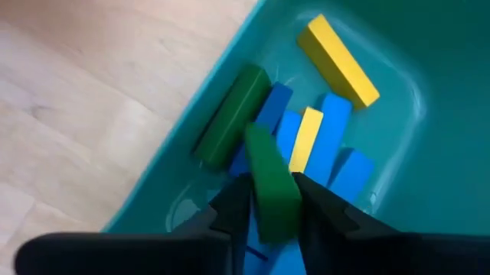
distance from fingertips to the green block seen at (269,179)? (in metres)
roughly 0.019 metres
